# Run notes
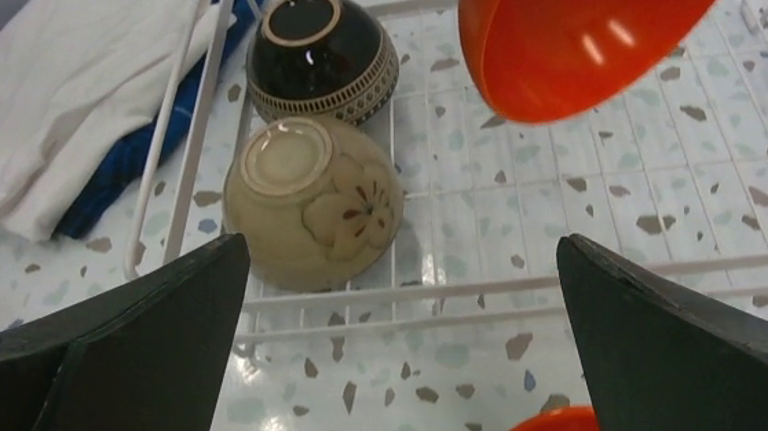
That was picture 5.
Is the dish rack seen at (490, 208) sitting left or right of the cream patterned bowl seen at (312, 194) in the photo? right
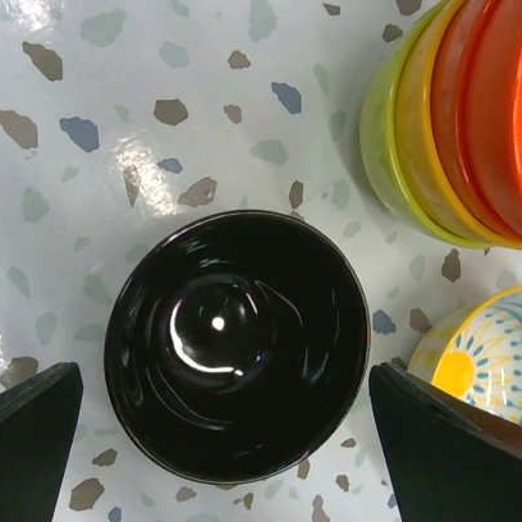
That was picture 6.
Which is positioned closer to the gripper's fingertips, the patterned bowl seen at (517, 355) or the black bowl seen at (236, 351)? black bowl
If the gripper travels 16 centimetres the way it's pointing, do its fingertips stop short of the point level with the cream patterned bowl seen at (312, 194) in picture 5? No
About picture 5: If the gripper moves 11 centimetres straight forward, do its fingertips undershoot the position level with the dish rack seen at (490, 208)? Yes
